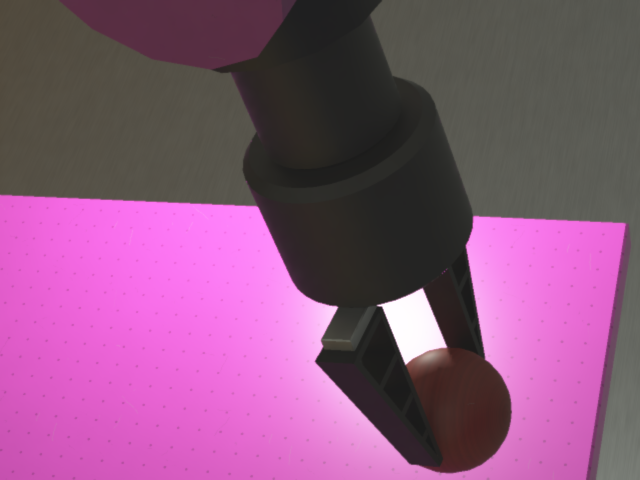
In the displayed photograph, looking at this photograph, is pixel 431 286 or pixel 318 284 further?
pixel 431 286

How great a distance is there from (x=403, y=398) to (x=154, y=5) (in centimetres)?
21.3

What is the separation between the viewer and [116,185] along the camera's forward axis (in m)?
2.24

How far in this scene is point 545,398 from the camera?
1.05 metres

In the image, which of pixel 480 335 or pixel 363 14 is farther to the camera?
pixel 480 335

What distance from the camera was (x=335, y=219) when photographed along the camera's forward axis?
0.58 m

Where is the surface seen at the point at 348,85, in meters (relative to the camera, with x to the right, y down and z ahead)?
(0.010, -0.056, 0.562)

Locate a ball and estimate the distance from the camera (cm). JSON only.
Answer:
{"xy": [462, 406], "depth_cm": 66.9}

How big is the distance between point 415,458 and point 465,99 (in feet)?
5.12

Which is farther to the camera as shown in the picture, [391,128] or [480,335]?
[480,335]

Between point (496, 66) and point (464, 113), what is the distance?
0.324 ft

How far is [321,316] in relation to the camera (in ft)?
3.74

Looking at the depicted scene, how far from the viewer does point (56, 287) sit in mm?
1216

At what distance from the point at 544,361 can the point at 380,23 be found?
4.369 feet

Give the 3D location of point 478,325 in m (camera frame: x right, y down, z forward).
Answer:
(0.073, 0.039, 0.707)

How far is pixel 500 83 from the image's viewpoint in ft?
7.21

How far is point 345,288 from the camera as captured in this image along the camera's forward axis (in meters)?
0.60

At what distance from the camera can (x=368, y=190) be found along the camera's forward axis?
573mm
